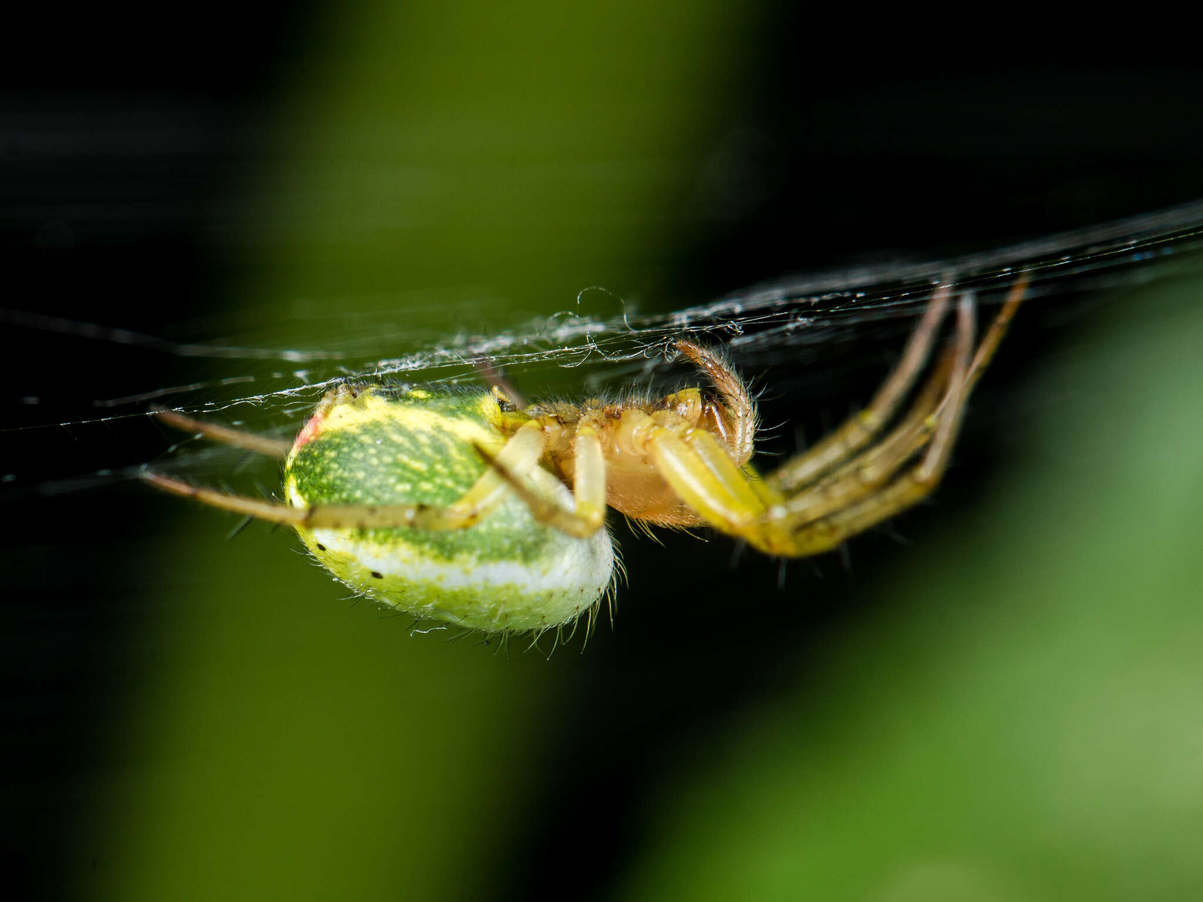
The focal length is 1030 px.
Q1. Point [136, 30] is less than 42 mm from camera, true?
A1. Yes

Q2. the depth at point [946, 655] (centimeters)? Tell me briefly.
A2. The depth of point [946, 655] is 1.9 cm.

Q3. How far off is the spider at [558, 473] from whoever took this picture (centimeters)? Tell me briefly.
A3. The spider at [558, 473] is at a depth of 1.7 cm.

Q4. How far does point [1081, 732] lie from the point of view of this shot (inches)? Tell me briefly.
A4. The range from the camera to point [1081, 732] is 0.7 in.

